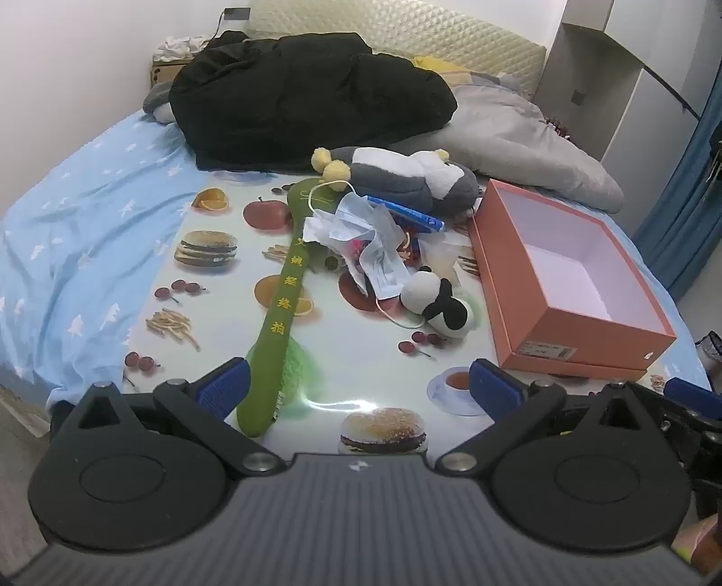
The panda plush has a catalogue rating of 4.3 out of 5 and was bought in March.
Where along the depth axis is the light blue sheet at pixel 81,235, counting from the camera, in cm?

roughly 41.5 cm

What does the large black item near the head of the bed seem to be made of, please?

It seems to be made of soft fabric.

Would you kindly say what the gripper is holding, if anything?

The gripper does not appear to be holding anything.

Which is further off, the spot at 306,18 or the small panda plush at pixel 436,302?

the spot at 306,18

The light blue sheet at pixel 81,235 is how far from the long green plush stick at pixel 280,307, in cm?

roughly 38.5 cm

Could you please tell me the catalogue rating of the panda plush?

4.3 out of 5

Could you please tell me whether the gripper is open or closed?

The gripper is open, with its two blue-padded fingers spread apart.

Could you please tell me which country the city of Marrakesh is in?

Morocco

